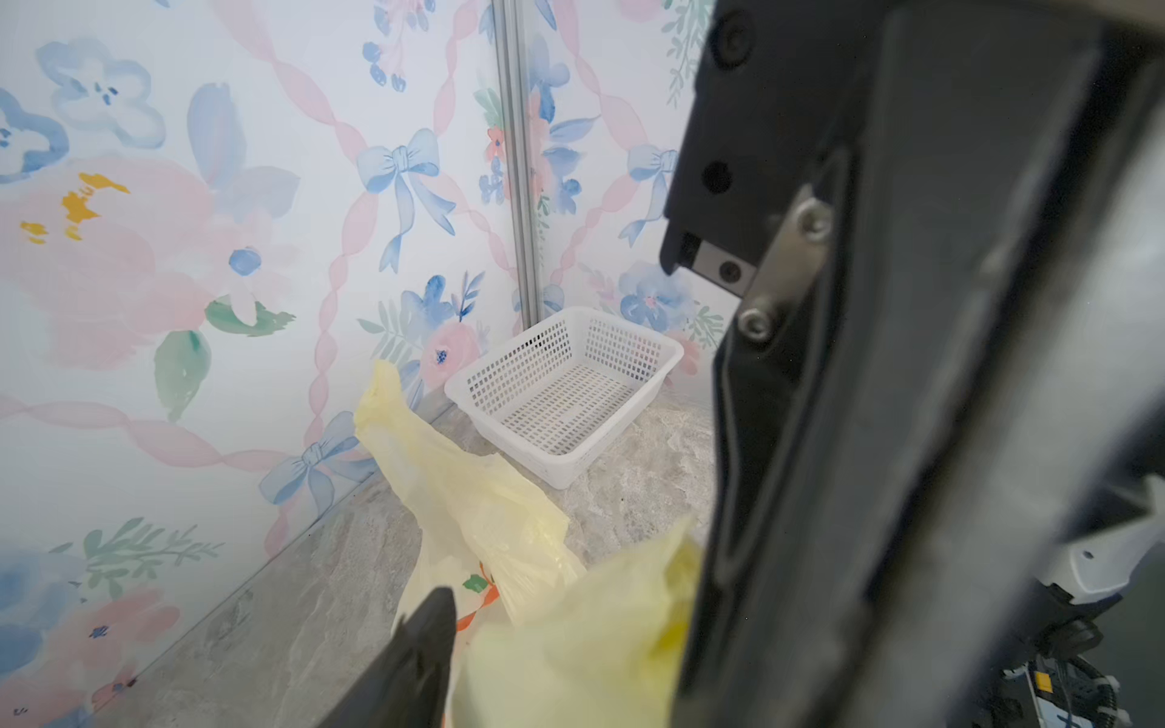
Q: Relative to the camera, where is the green leaf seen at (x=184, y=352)? Axes are x right, y up, z forward; units are inches.
A: (-16.0, 0.7, 16.7)
